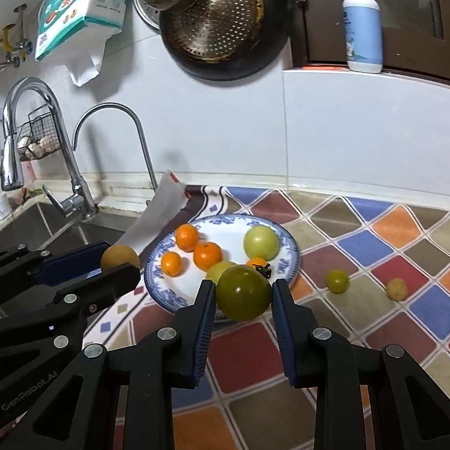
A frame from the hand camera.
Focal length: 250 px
The plate at (290,261) is how far from the camera (centimetres)? Answer in a sentence.
It's 32.1 cm away.
How wide is the green tomato at (243,293), so I know how far to open the claw (centimetres)? Tell me briefly.
Around 2.8 cm, I'd say.
